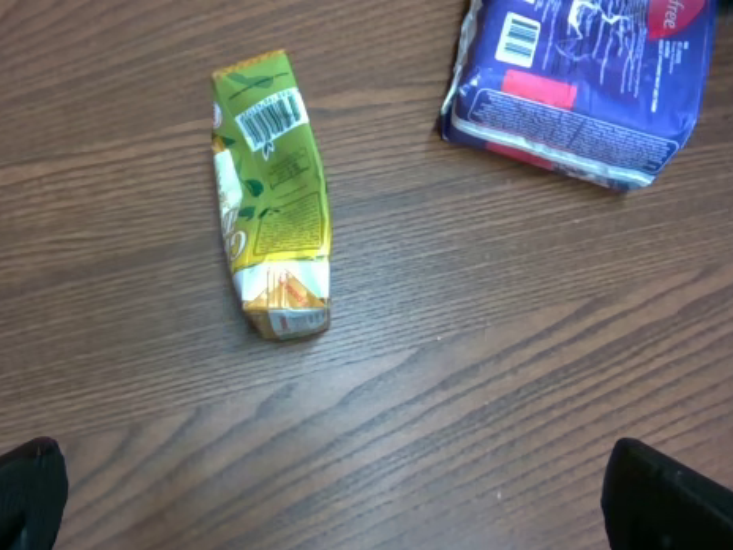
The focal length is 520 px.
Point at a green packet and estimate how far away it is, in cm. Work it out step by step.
Location: (269, 171)
Endpoints: (256, 56), (289, 337)
Apparent size = √((289 - 256)² + (337 - 56)²) = 283 px
Real size ≈ 13.6 cm
Depth = focal length × real size / apparent size = 520 × 13.6 / 283 = 25.0 cm
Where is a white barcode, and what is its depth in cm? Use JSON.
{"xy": [518, 37], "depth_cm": 27.8}
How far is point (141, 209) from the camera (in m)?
0.289
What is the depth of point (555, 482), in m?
0.258
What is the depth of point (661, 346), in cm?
28.1
